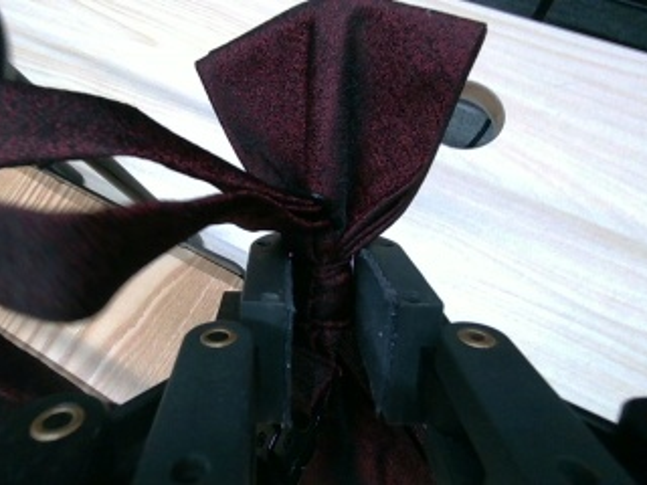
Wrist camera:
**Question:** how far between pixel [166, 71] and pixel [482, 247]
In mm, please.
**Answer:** My estimate is 233 millimetres.

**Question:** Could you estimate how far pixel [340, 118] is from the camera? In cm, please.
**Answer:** Estimated at 8.7 centimetres.

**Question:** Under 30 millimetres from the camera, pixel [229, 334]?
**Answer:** no

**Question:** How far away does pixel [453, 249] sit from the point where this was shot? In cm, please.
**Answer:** Depth: 25.0 centimetres.

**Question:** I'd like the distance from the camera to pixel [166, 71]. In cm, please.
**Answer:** That's 29.3 centimetres.

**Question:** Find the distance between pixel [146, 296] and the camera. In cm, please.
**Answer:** 23.6 centimetres.

